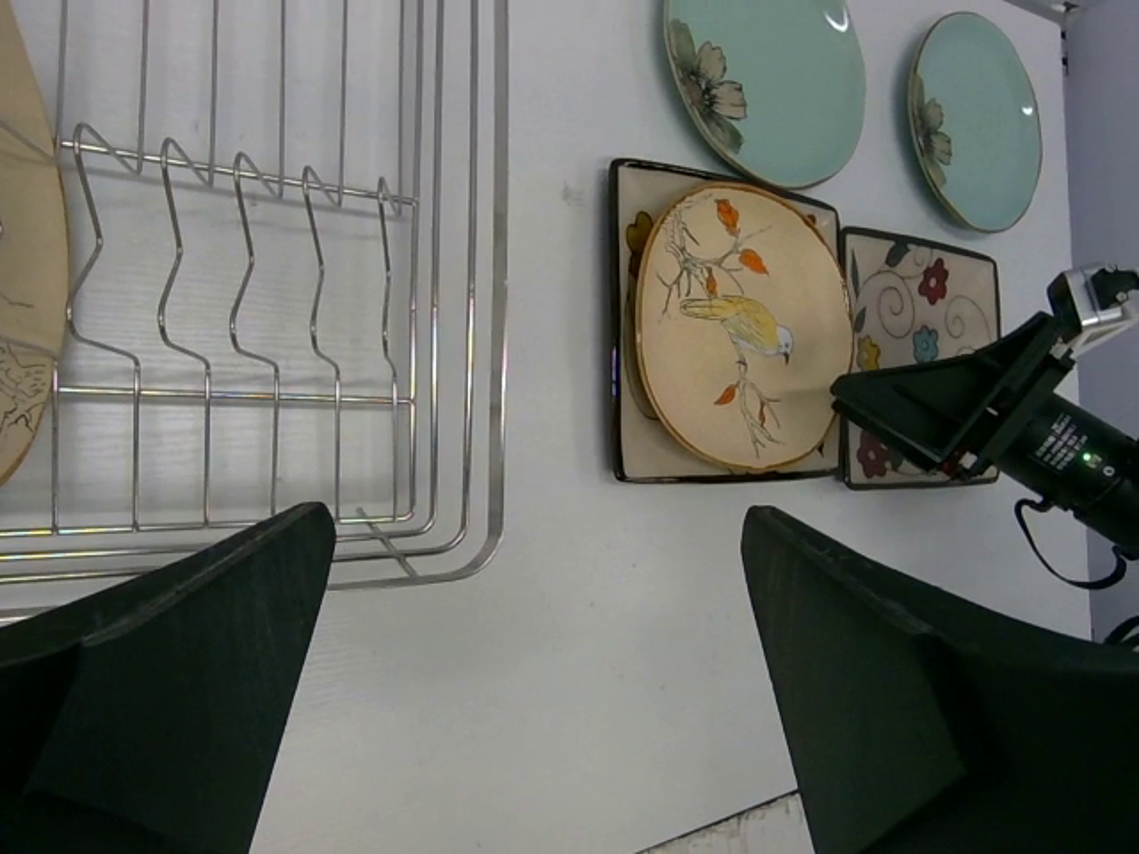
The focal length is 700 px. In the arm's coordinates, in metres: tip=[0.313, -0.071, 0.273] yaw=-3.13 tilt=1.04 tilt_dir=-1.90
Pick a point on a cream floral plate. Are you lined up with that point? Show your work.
Cream floral plate: pixel (744, 337)
Spot straight below the gripper: (317, 497)
Offset right in the picture ≈ 0.277 m
Offset up in the picture ≈ 0.110 m
Picture right, in the arm's axes = (cos(yaw), sin(yaw)) = (cos(-3.13), sin(-3.13)) = (-1.000, -0.012)
Picture up, in the arm's axes = (-sin(yaw), cos(yaw)) = (0.012, -1.000)
Move = offset right * picture right + offset up * picture up = 0.277 * (-1.000, -0.012) + 0.110 * (0.012, -1.000) = (-0.276, -0.113) m
Target = tip + move = (0.313, -0.071) + (-0.276, -0.113) = (0.037, -0.184) m
Length of the move = sqrt((-0.276)^2 + (-0.113)^2) = 0.298 m
Lined up (within 0.02 m)? 0.298 >= 0.02, so no
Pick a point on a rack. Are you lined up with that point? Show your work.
Rack: pixel (287, 333)
Spot straight below the gripper: (317, 497)
Offset right in the picture ≈ -0.018 m
Offset up in the picture ≈ 0.086 m
Picture right, in the arm's axes = (cos(yaw), sin(yaw)) = (cos(-3.13), sin(-3.13)) = (-1.000, -0.012)
Picture up, in the arm's axes = (-sin(yaw), cos(yaw)) = (0.012, -1.000)
Move = offset right * picture right + offset up * picture up = -0.018 * (-1.000, -0.012) + 0.086 * (0.012, -1.000) = (0.019, -0.086) m
Target = tip + move = (0.313, -0.071) + (0.019, -0.086) = (0.332, -0.157) m
Length of the move = sqrt(0.019^2 + (-0.086)^2) = 0.088 m
Lined up (within 0.02 m)? 0.088 >= 0.02, so no
